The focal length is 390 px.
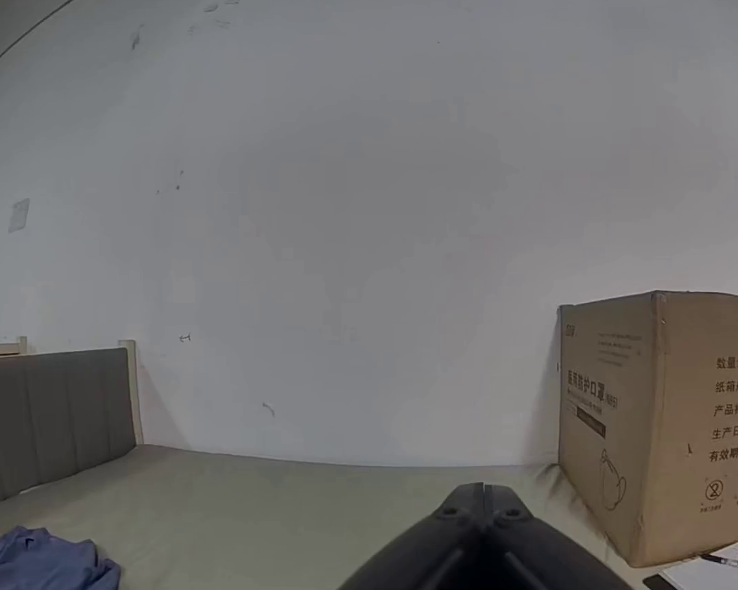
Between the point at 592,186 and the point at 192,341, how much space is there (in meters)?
1.444

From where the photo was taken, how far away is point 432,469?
107.9 cm

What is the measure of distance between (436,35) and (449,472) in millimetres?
1488

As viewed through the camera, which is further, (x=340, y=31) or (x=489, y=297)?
(x=340, y=31)

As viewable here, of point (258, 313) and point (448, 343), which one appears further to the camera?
point (258, 313)

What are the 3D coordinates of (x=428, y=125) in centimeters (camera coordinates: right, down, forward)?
(16.9, -55.7, 120.4)

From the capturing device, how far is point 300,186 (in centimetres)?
127.9

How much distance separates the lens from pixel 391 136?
122.7 centimetres

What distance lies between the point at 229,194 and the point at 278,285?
1.279 ft

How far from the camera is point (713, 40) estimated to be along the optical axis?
38.15 inches

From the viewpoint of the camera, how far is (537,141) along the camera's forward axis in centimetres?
112.1

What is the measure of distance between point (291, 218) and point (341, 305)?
33.2 cm

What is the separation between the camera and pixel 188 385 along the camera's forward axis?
1.313 m

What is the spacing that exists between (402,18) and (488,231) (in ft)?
3.027

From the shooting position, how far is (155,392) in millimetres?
1343

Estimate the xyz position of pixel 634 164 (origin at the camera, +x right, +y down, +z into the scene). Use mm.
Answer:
(845, -461, 1040)

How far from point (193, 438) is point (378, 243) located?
947 mm

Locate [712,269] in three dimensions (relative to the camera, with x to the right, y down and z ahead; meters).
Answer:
(1.129, -0.113, 0.947)

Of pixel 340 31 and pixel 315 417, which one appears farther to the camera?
pixel 340 31

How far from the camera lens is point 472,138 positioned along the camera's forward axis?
1168 mm

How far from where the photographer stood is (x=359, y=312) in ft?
3.939
